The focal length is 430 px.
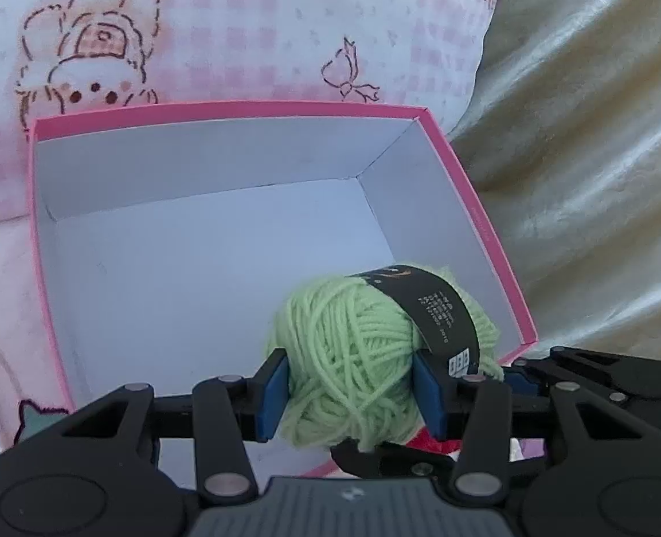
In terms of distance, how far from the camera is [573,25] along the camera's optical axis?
48.8cm

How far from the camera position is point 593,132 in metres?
0.527

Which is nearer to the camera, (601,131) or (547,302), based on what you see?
(601,131)

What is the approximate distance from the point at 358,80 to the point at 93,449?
352 mm

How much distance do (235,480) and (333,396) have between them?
73mm

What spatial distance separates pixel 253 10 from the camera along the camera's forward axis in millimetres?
266

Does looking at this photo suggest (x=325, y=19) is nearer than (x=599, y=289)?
Yes

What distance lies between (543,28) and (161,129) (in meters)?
0.585

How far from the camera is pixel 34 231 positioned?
0.154m

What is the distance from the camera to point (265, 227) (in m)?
0.337

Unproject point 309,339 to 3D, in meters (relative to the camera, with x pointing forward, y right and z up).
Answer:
(0.141, -0.007, -0.024)

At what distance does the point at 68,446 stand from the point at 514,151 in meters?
0.739

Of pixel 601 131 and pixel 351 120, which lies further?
pixel 601 131

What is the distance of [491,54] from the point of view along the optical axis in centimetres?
59.1

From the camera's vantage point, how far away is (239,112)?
242 millimetres

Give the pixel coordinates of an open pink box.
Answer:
(232, 108)

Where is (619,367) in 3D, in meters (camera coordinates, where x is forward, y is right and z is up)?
(0.172, 0.141, -0.049)

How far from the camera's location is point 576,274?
55.5cm

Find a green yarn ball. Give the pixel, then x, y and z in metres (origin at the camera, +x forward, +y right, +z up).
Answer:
(347,366), at (0.136, 0.005, -0.032)
